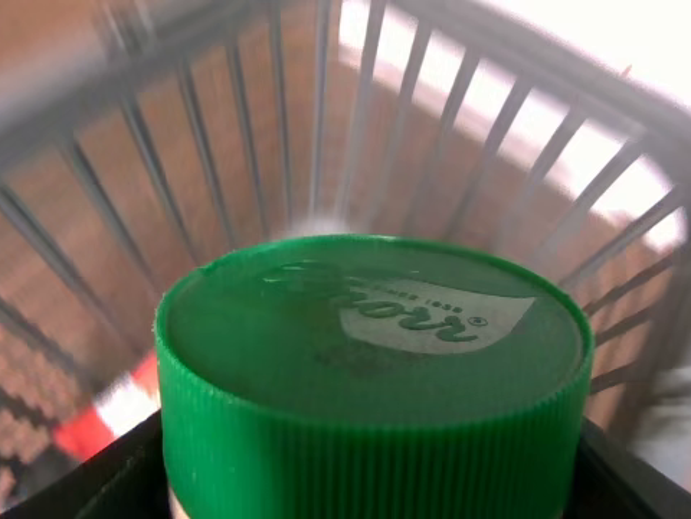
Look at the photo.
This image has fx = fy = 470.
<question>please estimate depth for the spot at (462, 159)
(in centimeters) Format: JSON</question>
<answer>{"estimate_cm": 33.4}</answer>
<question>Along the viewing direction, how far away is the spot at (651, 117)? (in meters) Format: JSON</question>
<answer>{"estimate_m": 0.238}</answer>
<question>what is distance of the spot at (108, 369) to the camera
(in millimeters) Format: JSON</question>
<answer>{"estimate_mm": 345}</answer>
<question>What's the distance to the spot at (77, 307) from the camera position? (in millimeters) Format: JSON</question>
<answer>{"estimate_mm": 287}</answer>
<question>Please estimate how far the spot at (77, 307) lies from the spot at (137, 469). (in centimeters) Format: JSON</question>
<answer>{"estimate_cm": 25.3}</answer>
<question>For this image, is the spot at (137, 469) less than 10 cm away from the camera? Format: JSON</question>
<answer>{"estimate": true}</answer>
